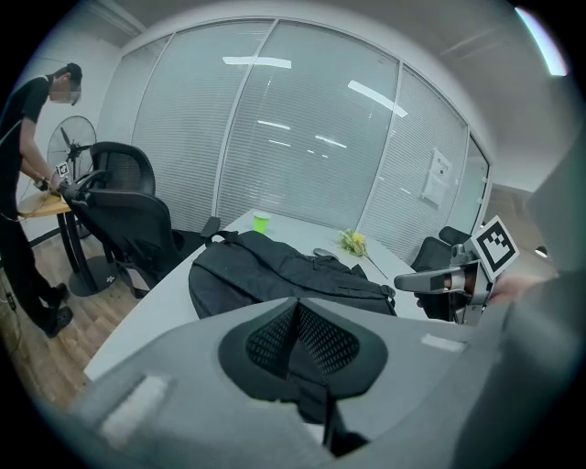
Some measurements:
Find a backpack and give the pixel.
<274, 270>
